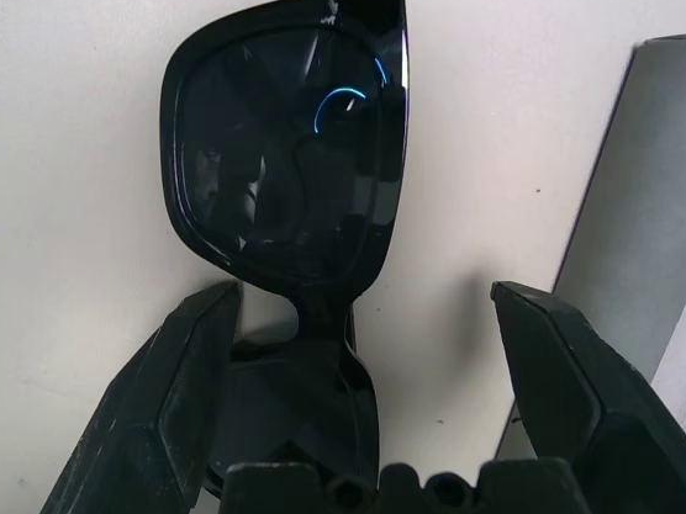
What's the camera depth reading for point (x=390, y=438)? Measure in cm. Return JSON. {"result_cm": 15.1}
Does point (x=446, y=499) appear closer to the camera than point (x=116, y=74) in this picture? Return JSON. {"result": true}
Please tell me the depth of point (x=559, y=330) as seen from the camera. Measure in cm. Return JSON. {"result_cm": 9.5}
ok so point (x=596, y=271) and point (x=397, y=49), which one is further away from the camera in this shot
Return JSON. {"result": "point (x=596, y=271)"}
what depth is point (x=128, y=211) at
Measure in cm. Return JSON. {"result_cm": 10.5}
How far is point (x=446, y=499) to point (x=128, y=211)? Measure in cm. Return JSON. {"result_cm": 8.5}
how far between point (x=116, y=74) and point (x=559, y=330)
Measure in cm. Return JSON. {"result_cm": 10.1}
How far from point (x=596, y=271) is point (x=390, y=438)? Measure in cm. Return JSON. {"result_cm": 7.8}
